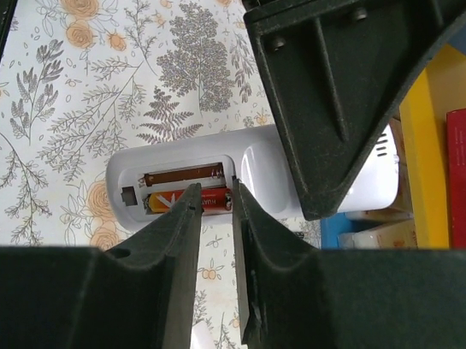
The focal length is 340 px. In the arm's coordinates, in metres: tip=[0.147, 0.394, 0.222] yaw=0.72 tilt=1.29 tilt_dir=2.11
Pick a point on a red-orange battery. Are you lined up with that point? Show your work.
Red-orange battery: pixel (216, 199)
Spot straight below the gripper: (213, 192)
Error right in the image ≈ 0.002 m
Error up in the image ≈ -0.003 m
Image right, in the arm's axes = (cos(yaw), sin(yaw)) = (cos(0.72), sin(0.72)) = (0.752, 0.659)
Image up, in the arm's axes = (-sin(yaw), cos(yaw)) = (-0.659, 0.752)
Move = error right * image right + error up * image up = 0.002 * (0.752, 0.659) + (-0.003) * (-0.659, 0.752) = (0.003, -0.001) m
Target = tip + move = (0.147, 0.394) + (0.003, -0.001) = (0.150, 0.393) m
Distance to move = sqrt(0.003^2 + (-0.001)^2) = 0.003 m
Lined up (within 0.02 m)? 0.003 < 0.02, so yes
